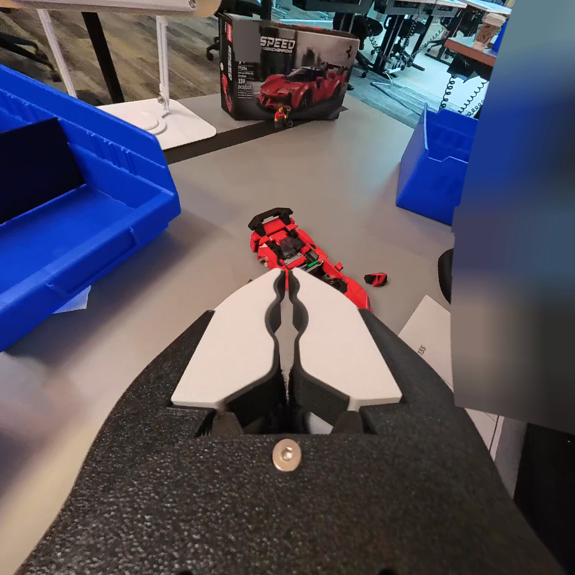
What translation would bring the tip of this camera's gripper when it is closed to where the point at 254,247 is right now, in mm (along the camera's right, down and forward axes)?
(-40, -40, 147)

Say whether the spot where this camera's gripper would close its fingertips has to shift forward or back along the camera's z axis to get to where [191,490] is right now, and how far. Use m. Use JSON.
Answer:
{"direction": "back", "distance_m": 0.099}

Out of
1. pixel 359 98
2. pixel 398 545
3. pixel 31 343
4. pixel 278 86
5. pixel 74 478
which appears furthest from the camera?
pixel 359 98

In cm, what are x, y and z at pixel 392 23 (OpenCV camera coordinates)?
(129.7, -325.7, 298.0)

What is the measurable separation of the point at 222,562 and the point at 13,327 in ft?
0.779

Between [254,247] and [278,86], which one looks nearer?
[254,247]

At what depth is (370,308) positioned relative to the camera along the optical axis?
0.272m

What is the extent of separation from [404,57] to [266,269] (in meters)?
5.110

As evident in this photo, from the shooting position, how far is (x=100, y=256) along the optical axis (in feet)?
0.697

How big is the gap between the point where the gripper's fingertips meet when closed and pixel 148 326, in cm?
16.8

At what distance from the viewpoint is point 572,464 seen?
0.232 metres

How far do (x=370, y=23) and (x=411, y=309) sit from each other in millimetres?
4038

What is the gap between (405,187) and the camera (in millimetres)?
404

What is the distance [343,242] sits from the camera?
13.92 inches

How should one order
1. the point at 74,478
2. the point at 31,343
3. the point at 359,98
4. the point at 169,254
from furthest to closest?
the point at 359,98 → the point at 169,254 → the point at 31,343 → the point at 74,478

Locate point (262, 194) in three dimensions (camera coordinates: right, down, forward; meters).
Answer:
(-0.040, -0.147, 0.382)

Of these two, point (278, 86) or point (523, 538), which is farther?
point (278, 86)

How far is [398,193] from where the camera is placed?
0.443 m

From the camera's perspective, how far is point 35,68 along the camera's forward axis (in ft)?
5.844

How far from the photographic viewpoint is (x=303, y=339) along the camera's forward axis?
0.083 metres

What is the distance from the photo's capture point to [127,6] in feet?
0.971

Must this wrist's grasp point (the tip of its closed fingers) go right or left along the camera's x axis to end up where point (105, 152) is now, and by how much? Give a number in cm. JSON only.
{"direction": "left", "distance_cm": 19.8}

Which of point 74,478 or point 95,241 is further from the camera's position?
point 95,241

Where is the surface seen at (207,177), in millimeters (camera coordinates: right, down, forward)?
(-126, -172, 379)

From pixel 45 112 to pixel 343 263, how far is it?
377 millimetres

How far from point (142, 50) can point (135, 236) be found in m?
3.393

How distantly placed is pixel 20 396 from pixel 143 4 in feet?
1.485
